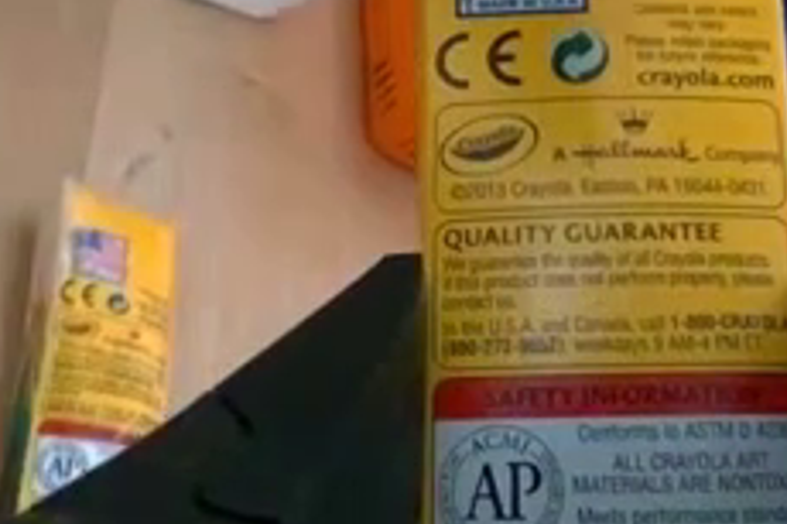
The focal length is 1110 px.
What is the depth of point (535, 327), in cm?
9.8
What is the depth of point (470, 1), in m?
0.110
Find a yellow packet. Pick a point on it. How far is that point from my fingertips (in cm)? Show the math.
Where the fingertips would meet: at (610, 294), depth ≈ 10.9 cm
Yellow packet: at (104, 262), depth ≈ 26.7 cm
Forward = object depth - fingertip depth = 26.7 - 10.9 = 15.8 cm
Right of the fingertips ≈ -10.7 cm
Down from the fingertips ≈ 1.9 cm
Distance = √(forward² + right² + down²) = √(15.8² + (-10.7)² + 1.9²) = 19.2 cm
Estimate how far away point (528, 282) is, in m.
0.100
